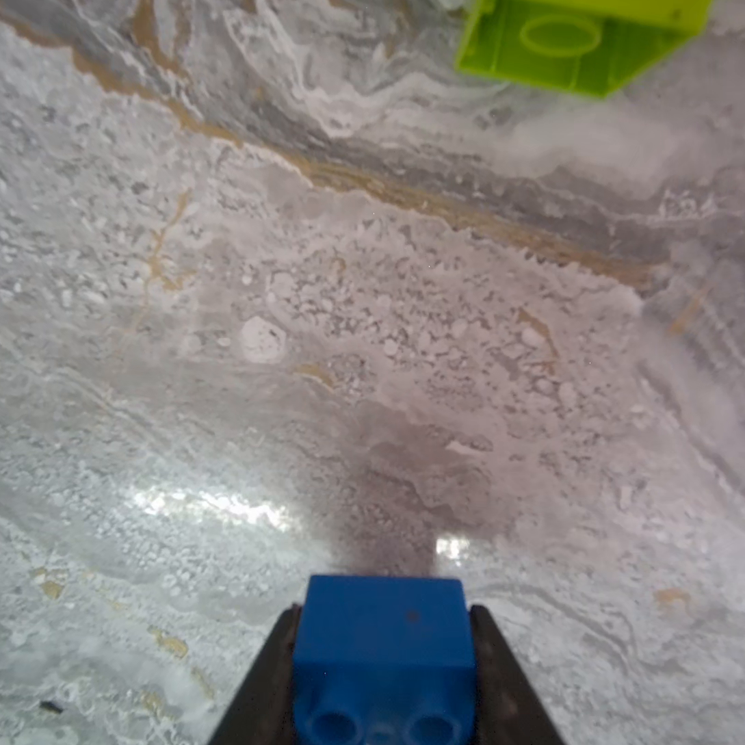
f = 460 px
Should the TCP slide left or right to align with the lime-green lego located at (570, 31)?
right
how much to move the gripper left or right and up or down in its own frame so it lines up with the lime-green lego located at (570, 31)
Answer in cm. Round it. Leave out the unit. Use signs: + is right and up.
[3, 10]
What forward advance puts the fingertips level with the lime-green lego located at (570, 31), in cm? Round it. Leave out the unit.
3
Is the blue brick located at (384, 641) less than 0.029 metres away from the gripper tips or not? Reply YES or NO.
YES.
